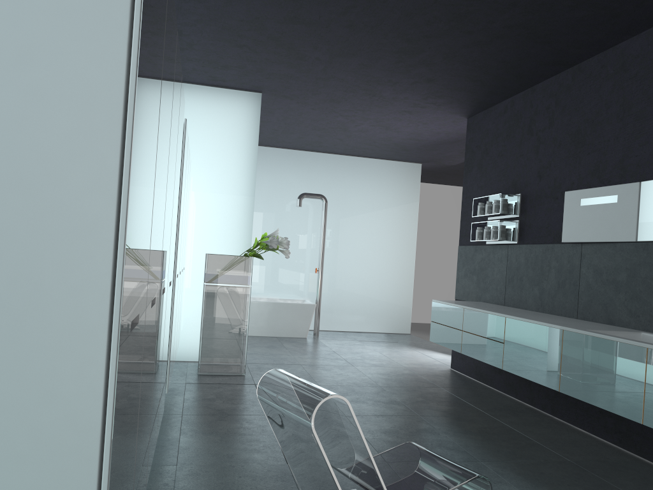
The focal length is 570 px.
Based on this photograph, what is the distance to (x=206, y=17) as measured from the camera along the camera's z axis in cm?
550

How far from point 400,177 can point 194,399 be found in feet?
26.0

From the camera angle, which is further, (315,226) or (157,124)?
(315,226)

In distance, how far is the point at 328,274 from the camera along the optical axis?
474 inches

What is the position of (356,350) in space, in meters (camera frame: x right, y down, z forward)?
(0.52, 1.60, 9.68)

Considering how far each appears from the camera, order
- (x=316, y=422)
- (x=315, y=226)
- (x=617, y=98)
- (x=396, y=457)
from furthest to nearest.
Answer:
(x=315, y=226)
(x=617, y=98)
(x=396, y=457)
(x=316, y=422)

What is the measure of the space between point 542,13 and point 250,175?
427cm

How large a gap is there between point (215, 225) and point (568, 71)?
15.5ft

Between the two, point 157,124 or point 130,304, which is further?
point 157,124

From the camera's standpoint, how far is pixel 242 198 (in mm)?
7841

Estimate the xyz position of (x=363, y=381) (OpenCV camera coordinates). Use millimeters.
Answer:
(474, 1582, 7188)

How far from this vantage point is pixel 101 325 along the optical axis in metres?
1.35

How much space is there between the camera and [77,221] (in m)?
1.34

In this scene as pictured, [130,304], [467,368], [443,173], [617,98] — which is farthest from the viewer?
[443,173]

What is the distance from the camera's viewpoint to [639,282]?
16.3 ft

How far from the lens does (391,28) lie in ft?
17.9

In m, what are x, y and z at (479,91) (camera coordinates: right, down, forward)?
(1.95, -2.11, 7.21)

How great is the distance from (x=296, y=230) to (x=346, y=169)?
67.5 inches

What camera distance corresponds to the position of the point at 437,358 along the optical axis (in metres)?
9.44

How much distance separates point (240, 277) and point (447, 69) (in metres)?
3.49

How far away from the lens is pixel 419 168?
12483 millimetres

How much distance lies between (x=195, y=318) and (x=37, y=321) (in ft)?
21.4

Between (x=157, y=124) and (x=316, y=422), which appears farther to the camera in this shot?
(x=316, y=422)
